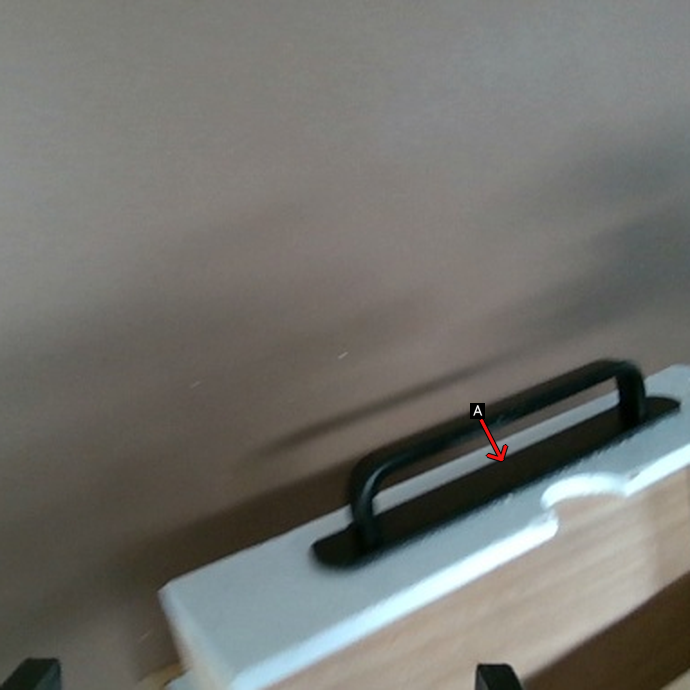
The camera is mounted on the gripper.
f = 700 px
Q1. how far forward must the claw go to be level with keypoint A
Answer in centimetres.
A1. 16.5

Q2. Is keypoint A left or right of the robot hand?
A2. right

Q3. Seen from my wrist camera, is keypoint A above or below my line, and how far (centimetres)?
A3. up 2.6

